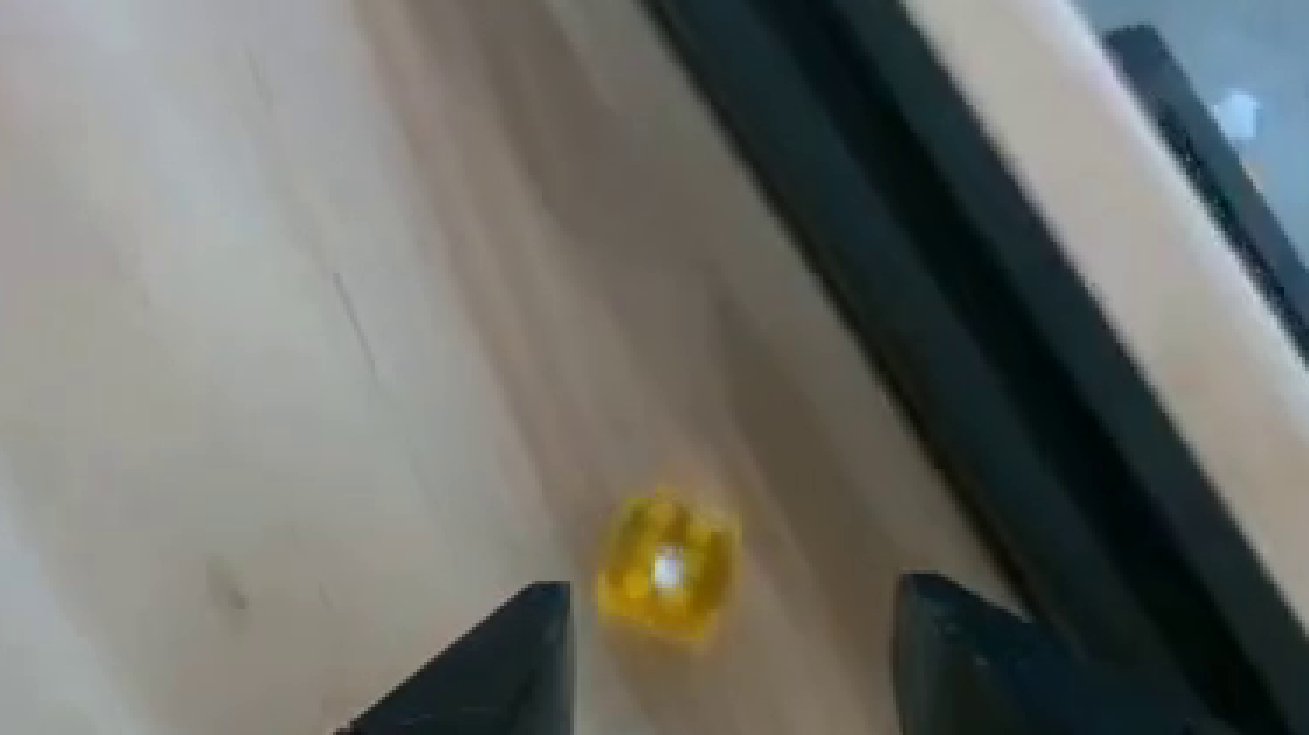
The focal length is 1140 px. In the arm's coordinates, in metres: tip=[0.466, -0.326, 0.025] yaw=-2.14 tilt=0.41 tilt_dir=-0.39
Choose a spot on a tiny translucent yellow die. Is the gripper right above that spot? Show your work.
Tiny translucent yellow die: at (673, 544)
Spot straight below the gripper: (755, 615)
Gap right in the image ≈ -0.008 m
Gap up in the image ≈ 0.008 m
Image right, in the arm's axes = (cos(yaw), sin(yaw)) = (cos(-2.14), sin(-2.14)) = (-0.539, -0.842)
Image up, in the arm's axes = (-sin(yaw), cos(yaw)) = (0.842, -0.539)
Move = gap right × image right + gap up × image up = -0.008 × (-0.539, -0.842) + 0.008 × (0.842, -0.539) = (0.011, 0.002) m
Goal = tip + move = (0.466, -0.326) + (0.011, 0.002) = (0.477, -0.324) m
Length of the move = √(0.011² + 0.002²) = 0.011 m
Lined up (within 0.02 m)? 0.011 < 0.02, so yes
